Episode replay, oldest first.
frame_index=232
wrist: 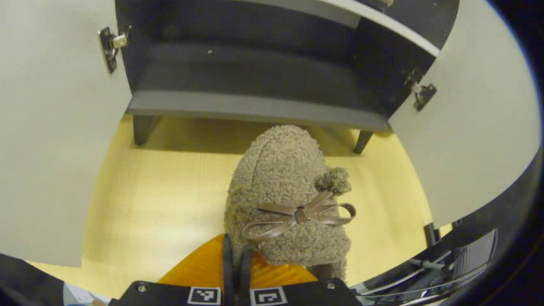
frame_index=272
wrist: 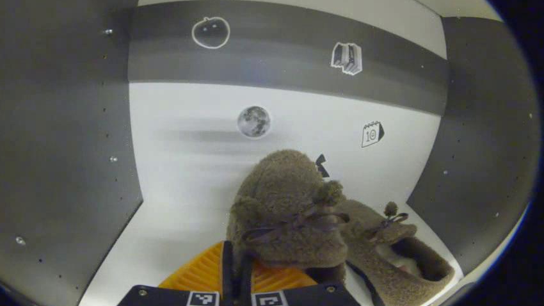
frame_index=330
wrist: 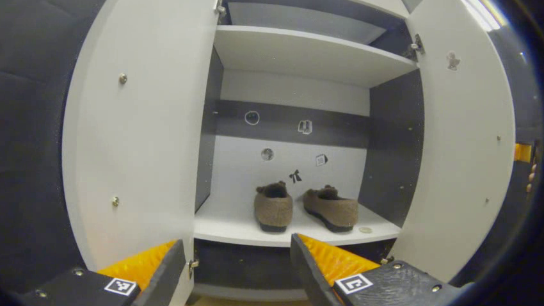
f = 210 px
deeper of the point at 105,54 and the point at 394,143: The point at 394,143
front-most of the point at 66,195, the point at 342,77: The point at 66,195
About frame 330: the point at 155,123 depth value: 17.2 centimeters
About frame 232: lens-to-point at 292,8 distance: 32.9 centimeters
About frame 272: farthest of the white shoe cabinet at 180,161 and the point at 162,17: The white shoe cabinet at 180,161
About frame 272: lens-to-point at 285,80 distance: 22.4 centimeters
